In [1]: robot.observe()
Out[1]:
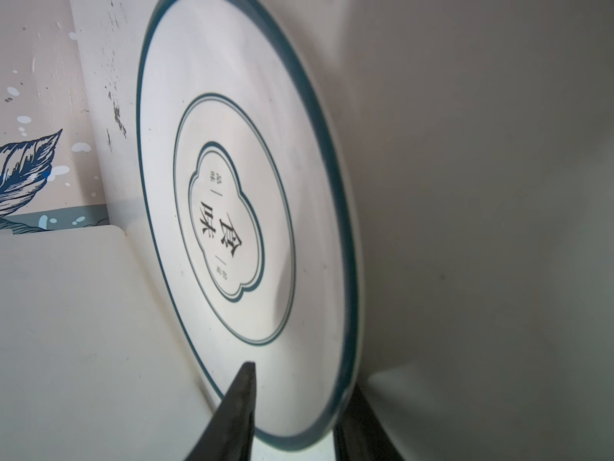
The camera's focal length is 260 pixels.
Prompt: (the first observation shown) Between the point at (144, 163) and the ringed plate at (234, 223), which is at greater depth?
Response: the point at (144, 163)

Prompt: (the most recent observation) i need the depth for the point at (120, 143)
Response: 0.291 m

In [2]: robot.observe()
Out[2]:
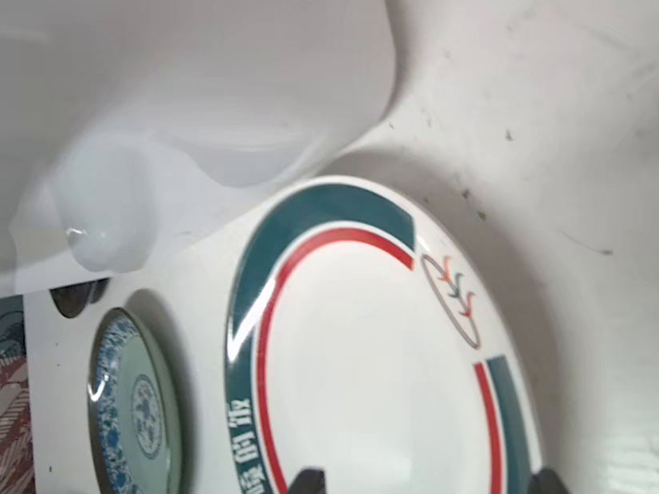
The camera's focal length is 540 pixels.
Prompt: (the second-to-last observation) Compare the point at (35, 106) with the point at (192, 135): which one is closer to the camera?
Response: the point at (192, 135)

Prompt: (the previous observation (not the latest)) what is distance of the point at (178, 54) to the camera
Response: 0.120 m

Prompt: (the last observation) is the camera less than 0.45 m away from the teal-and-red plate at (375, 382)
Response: yes

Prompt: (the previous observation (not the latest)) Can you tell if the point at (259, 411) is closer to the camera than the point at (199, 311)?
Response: yes

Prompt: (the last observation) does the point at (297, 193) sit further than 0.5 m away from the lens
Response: no

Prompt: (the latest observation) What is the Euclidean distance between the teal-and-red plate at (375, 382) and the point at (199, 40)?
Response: 0.140 m

